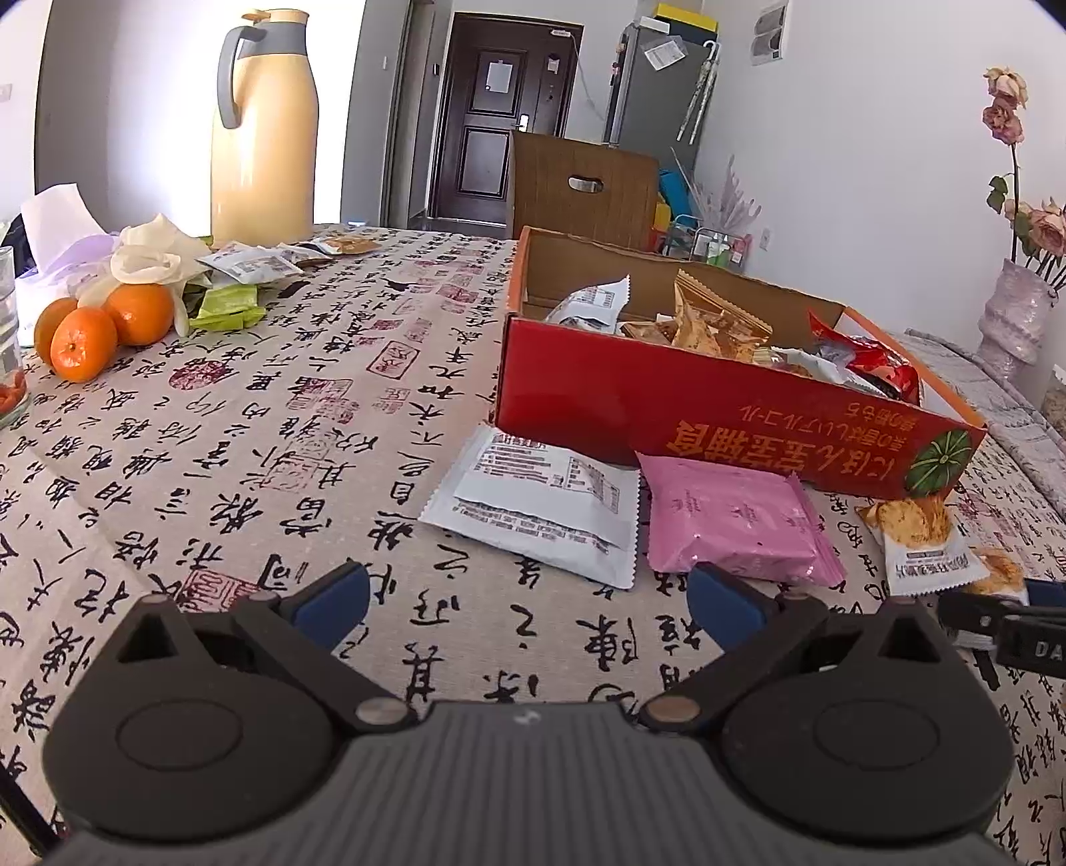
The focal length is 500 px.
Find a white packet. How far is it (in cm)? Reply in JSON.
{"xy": [571, 548], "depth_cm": 18.8}
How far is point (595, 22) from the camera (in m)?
3.236
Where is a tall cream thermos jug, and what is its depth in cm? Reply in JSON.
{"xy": [264, 139], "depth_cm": 42.3}
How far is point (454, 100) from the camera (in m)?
3.737
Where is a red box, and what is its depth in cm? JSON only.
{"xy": [608, 398], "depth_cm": 22.5}
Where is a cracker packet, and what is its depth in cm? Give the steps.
Location: (534, 500)
Endpoints: (449, 469), (636, 532)
Apparent size = √((636 - 449)² + (532 - 469)²) = 197 px
Real size ≈ 8.2 cm
Distance = focal length · real size / apparent size = 500 · 8.2 / 197 = 20.8 cm
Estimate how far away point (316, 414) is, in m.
0.243
